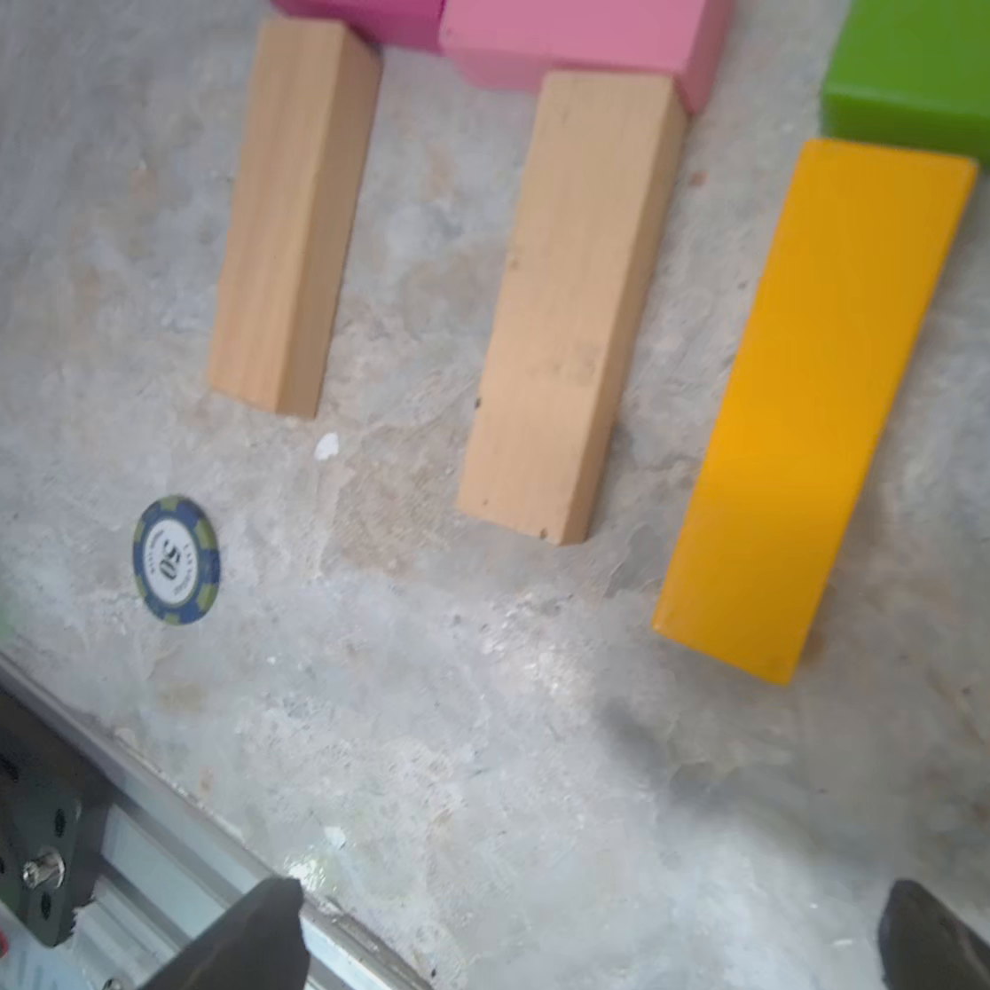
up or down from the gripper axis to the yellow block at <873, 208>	Up
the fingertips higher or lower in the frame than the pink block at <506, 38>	Lower
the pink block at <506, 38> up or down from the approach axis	Up
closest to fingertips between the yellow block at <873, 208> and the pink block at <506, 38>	The yellow block
